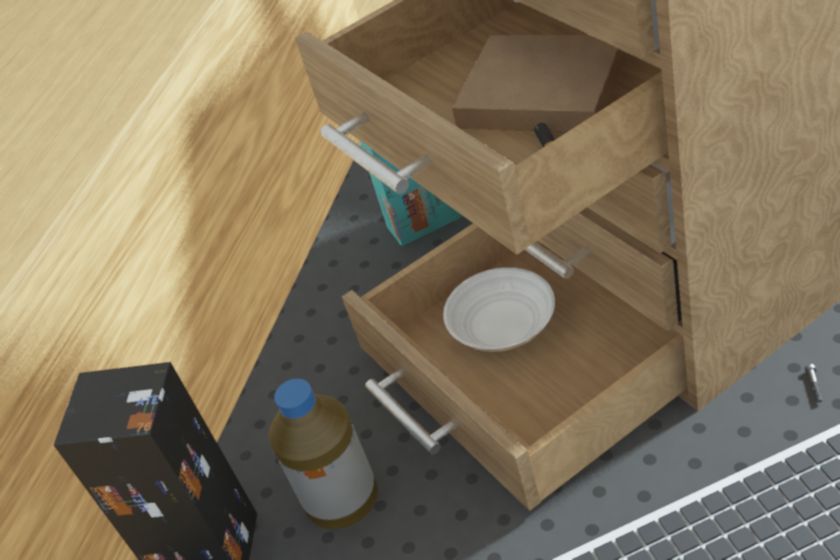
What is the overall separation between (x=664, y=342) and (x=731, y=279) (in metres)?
0.134

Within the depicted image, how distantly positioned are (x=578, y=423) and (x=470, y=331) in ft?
0.646

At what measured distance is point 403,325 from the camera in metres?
1.068

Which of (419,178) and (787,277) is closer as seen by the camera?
(419,178)

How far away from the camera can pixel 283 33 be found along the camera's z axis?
1.584m

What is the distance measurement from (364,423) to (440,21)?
1.219 ft

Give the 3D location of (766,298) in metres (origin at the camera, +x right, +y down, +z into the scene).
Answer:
(0.291, 0.016, 0.908)

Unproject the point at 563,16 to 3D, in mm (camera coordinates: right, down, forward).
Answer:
(100, -182, 746)

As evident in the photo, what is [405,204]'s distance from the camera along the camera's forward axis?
3.754 feet

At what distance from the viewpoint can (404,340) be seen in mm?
953

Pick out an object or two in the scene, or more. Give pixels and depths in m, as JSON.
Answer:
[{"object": "bottle", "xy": [322, 456], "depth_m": 0.863}, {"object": "bowl", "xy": [499, 309], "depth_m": 1.050}]

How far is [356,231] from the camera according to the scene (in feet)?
3.977

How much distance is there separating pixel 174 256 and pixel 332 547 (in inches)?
21.31

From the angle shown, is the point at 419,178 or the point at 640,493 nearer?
the point at 419,178

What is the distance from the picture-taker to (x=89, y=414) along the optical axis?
0.798 m

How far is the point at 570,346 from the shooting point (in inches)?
39.37

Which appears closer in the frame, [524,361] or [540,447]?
[540,447]

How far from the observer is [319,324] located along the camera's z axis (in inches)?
43.99
